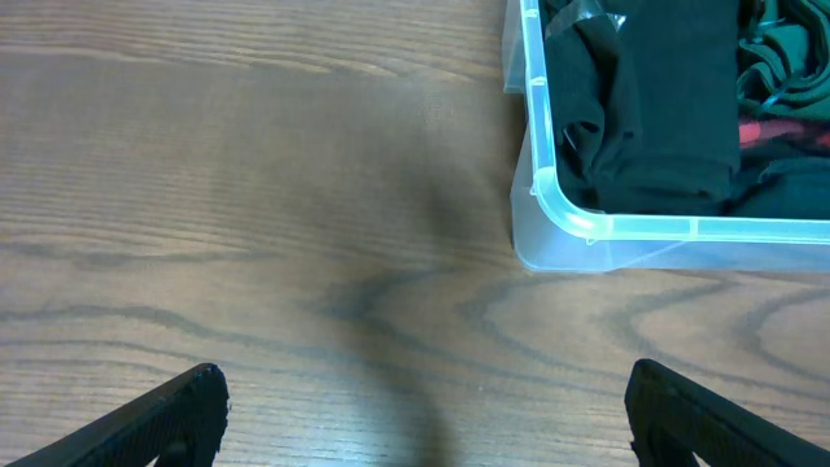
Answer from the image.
How far do I need to slide sideways to line up with the container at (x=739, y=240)?
right by 161 mm

To line the hand up with the black garment at (x=641, y=79), how far left or right, and how far up or down?
right by 127 mm, then up by 46 mm

